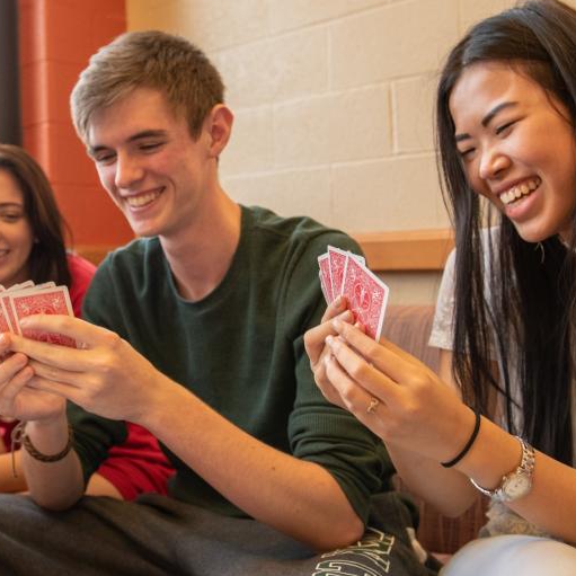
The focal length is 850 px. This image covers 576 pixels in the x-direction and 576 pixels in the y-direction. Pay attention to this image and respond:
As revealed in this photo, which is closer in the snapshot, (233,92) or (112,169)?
(112,169)

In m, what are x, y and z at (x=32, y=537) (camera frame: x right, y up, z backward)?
(-0.43, -0.42, -1.46)

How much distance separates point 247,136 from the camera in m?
2.83

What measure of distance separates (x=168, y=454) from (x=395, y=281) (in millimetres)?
945

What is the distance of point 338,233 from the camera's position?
5.13 feet

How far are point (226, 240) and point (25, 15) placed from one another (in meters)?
1.87

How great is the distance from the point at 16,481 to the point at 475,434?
113cm

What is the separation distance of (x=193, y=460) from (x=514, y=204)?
1.99 feet

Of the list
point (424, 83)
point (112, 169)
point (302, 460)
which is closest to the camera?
point (302, 460)

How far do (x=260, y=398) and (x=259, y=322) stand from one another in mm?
132

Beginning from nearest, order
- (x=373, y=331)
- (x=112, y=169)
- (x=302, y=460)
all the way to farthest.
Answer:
(x=373, y=331) < (x=302, y=460) < (x=112, y=169)

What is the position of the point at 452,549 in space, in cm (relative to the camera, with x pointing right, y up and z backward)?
(34, -55, -180)

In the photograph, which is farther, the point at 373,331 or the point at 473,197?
the point at 473,197

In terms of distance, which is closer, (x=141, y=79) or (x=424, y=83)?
(x=141, y=79)

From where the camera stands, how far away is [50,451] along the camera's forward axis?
57.8 inches

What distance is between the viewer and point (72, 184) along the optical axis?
3.01m

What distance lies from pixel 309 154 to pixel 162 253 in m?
1.07

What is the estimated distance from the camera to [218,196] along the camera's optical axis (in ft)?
5.30

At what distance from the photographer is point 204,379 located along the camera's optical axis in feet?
5.18

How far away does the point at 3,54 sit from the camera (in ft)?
9.92

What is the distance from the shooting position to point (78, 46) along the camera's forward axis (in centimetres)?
305

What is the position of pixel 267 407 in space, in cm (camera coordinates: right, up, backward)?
(-3, -21, -149)

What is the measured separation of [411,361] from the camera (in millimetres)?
1083
